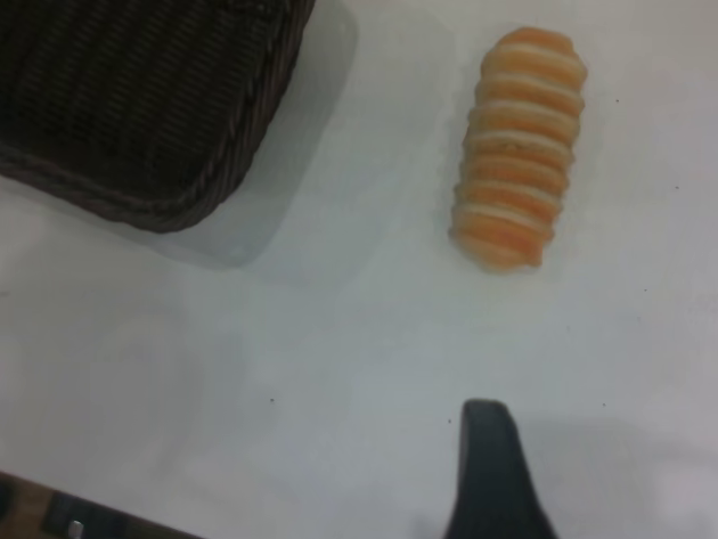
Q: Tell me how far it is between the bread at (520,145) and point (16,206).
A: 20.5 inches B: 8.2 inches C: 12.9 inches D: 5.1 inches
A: C
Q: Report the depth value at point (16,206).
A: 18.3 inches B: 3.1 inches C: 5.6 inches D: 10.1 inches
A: A
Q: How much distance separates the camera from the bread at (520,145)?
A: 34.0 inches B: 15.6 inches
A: B
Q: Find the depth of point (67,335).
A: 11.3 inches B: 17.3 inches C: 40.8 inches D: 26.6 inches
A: B
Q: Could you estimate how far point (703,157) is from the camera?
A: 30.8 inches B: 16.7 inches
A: B
